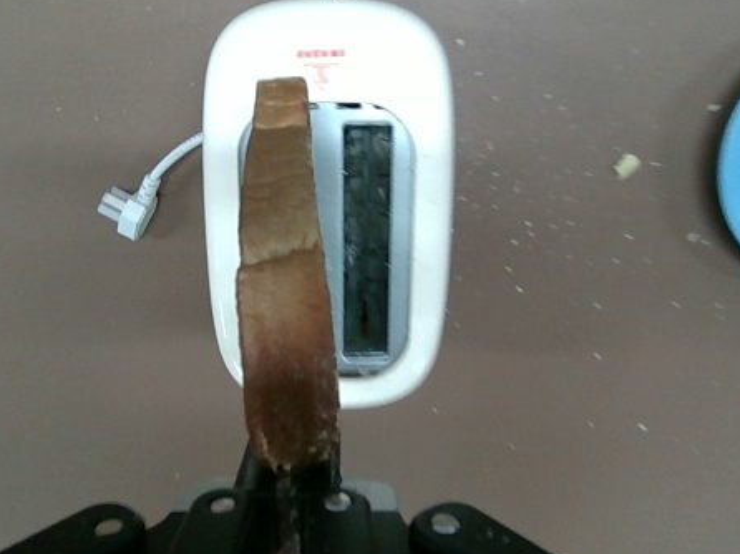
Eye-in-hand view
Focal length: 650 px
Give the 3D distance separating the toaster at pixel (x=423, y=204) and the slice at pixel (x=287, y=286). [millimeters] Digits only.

201

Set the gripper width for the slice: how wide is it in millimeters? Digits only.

19

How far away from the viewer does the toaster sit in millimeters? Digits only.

328

